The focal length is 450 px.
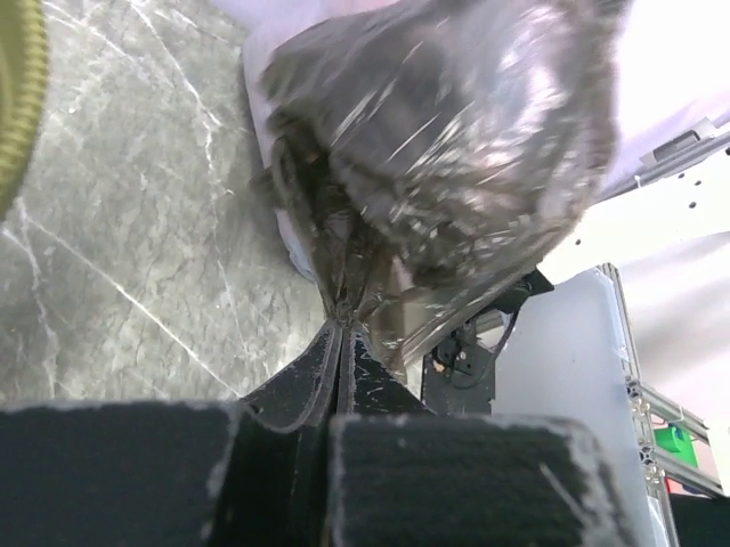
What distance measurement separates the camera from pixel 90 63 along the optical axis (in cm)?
42.7

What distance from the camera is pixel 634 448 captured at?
0.744 m

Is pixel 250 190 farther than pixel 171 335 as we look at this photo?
Yes

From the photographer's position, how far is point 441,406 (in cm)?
52.5

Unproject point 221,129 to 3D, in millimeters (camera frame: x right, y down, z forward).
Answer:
(-156, -163, 492)

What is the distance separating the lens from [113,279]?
1.189ft

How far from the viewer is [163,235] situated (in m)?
0.404

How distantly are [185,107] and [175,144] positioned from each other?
0.053 meters

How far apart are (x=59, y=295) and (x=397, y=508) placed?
1.259 feet

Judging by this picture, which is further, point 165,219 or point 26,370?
point 165,219

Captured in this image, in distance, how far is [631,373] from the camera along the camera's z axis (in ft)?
2.645

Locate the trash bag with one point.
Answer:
(456, 149)

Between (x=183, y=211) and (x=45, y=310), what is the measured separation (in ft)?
0.480

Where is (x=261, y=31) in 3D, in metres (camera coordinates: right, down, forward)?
(-0.112, -0.269, 0.486)

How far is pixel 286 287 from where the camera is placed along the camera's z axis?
462mm

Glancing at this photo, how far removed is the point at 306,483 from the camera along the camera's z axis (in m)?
0.056

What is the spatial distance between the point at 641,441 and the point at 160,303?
758 mm

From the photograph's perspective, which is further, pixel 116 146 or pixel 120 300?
pixel 116 146
